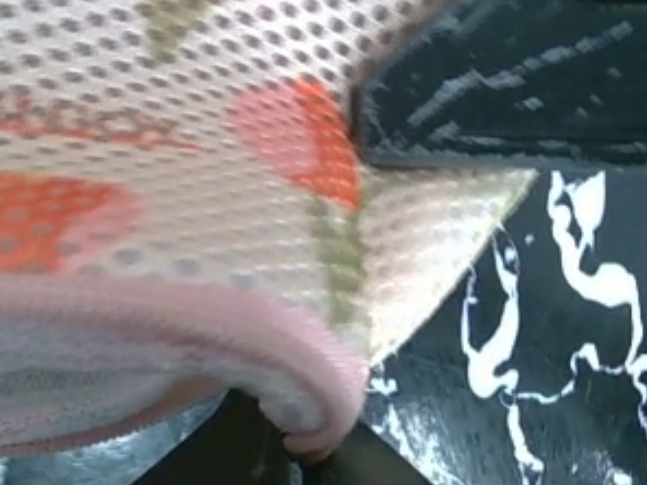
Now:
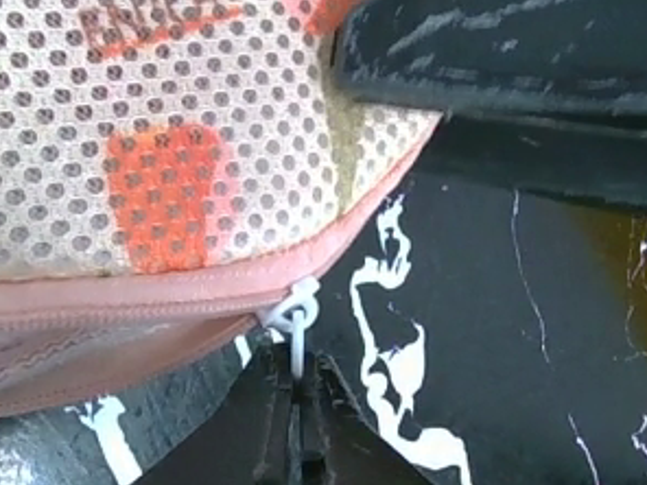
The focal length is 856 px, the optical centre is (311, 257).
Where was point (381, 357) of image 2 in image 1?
[567, 191]
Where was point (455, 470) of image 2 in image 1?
[628, 309]
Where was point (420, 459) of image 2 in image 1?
[598, 296]
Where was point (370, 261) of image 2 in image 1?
hidden
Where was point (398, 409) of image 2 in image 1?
[580, 245]
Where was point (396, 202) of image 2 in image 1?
hidden
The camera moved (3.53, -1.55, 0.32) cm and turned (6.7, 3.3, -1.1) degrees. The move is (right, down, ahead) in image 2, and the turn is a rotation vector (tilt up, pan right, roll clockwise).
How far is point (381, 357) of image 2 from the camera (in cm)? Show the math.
Same point in image 1: (567, 191)
Lens distortion: small
Without the rotation = (567, 191) rotated by (-6.7, -3.3, 1.1) degrees = (514, 296)
Shift in x = 514 - 381 = 133 px
Pixels from centre = 514 - 311 = 203 px
Depth = (focal length * move right - pixels from centre * move ahead) / shift = (856 * 3.53 - 203 * 0.32) / 133 = (3021.68 - 64.96) / 133 = 2956.72 / 133 = 22.2 cm
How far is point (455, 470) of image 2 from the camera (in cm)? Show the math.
Same point in image 1: (628, 309)
Lens distortion: small
Without the rotation = (628, 309) rotated by (-6.7, -3.3, 1.1) degrees = (575, 414)
Shift in x = 575 - 455 = 120 px
Pixels from centre = 575 - 311 = 264 px
Depth = (focal length * move right - pixels from centre * move ahead) / shift = (856 * 3.53 - 264 * 0.32) / 120 = (3021.68 - 84.48) / 120 = 2937.2 / 120 = 24.5 cm
